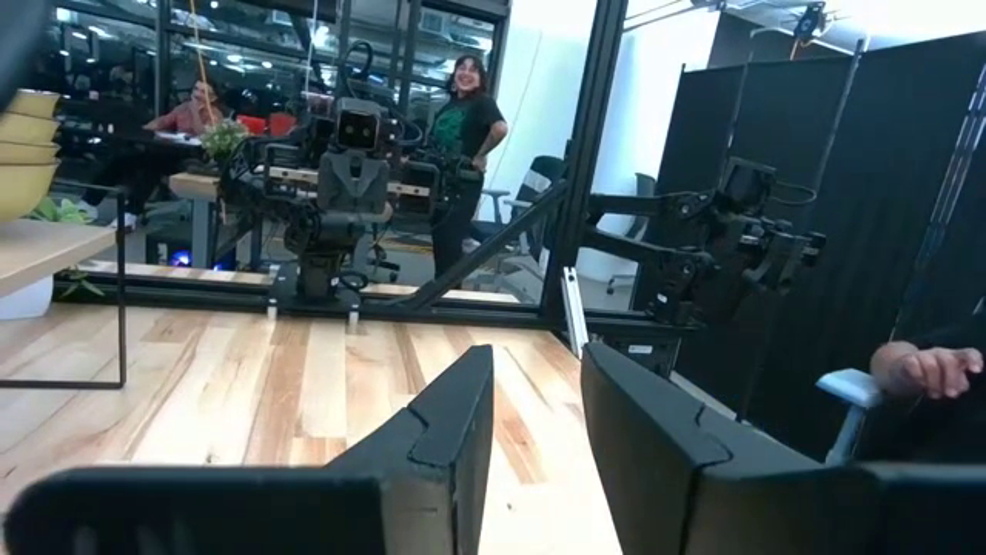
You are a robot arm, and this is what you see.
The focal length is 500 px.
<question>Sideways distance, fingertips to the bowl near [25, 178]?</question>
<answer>left by 33.2 centimeters</answer>
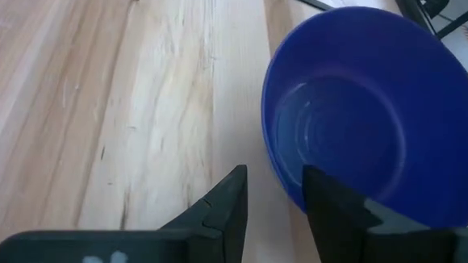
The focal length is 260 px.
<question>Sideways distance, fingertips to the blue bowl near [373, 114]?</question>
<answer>right by 6.1 centimeters</answer>
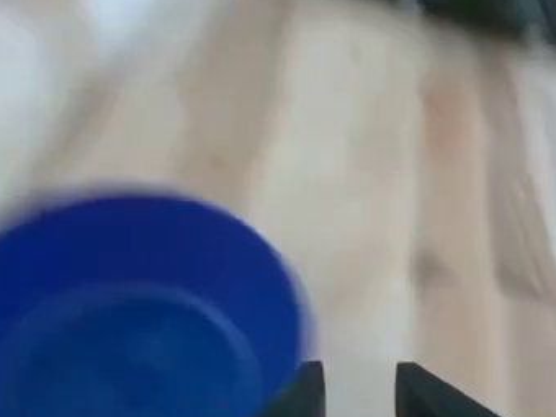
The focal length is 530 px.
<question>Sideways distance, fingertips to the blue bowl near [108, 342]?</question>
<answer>left by 8.7 centimeters</answer>
